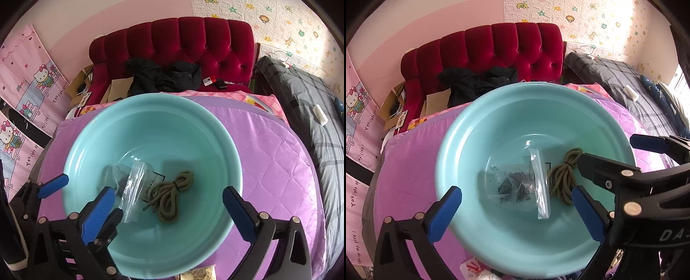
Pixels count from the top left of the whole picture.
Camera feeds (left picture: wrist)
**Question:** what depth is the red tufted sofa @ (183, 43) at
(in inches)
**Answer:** 26.7 inches

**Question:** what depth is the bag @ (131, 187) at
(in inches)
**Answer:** 7.7 inches

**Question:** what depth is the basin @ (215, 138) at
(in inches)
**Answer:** 6.7 inches

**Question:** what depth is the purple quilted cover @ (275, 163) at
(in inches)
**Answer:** 8.0 inches

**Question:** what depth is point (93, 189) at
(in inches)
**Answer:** 8.6 inches

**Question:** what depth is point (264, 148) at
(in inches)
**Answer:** 8.8 inches

